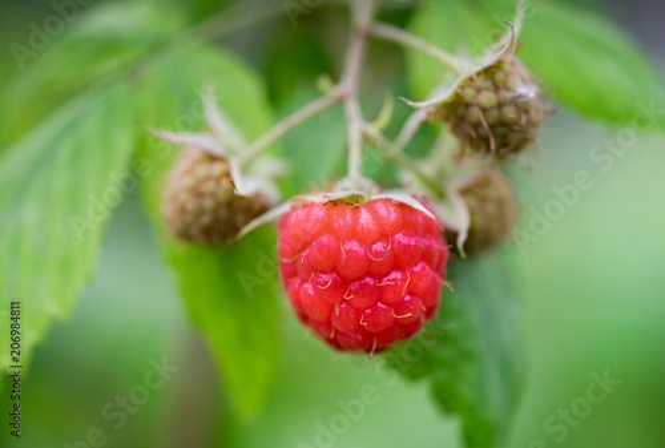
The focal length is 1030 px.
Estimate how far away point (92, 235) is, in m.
0.130
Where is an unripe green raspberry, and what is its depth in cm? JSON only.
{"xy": [206, 200], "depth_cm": 12.8}
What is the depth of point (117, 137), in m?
0.135
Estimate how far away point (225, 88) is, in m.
0.144
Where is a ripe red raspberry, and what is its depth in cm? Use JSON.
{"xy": [362, 271], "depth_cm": 10.9}
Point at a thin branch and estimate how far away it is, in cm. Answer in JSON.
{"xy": [289, 125], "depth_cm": 12.6}
